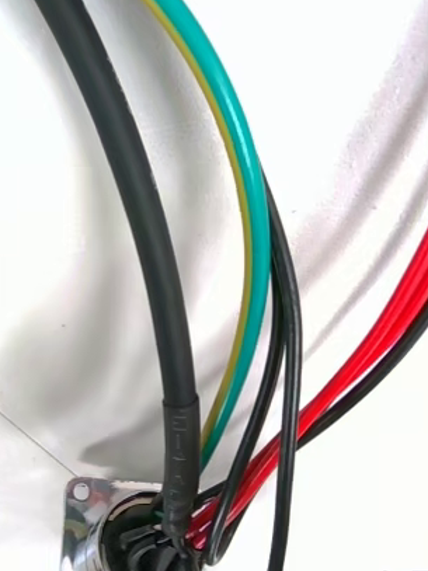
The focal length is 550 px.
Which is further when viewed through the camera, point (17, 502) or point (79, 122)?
point (17, 502)

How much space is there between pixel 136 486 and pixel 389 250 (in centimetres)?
7.1

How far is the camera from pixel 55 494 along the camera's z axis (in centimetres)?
12.1

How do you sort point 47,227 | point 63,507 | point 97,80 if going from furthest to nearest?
point 63,507 > point 47,227 > point 97,80

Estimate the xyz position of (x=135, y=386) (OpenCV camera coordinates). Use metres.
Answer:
(-0.016, 0.020, 0.108)

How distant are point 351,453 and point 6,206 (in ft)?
0.284

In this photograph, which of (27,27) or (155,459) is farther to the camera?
(155,459)

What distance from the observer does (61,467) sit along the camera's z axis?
0.117m

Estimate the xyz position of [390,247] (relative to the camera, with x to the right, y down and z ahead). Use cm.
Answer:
(3.0, -0.6, 9.7)

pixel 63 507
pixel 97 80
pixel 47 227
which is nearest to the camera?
pixel 97 80

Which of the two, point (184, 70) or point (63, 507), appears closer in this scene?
point (184, 70)

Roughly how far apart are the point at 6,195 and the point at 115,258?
2.0 centimetres

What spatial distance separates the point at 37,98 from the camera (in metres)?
0.081

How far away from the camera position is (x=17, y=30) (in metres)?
0.077

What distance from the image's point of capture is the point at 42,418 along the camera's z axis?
4.33 inches

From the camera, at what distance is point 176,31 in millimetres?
72

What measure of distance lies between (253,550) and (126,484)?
1.71 inches

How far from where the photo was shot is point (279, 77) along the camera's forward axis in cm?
8.2

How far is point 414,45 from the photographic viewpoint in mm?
81

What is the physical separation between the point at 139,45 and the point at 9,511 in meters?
0.104

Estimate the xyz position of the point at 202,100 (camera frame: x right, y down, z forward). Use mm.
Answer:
(-2, -27, 84)

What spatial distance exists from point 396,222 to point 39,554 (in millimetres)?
114

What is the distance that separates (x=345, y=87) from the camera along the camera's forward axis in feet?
0.275
